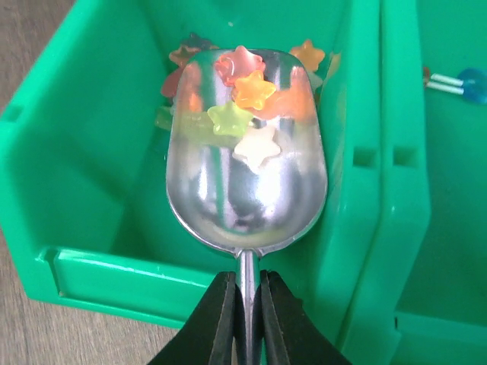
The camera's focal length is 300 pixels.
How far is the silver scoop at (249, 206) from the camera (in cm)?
9.9
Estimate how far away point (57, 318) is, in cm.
14.4
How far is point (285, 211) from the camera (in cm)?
10.1
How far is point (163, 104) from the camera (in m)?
0.186
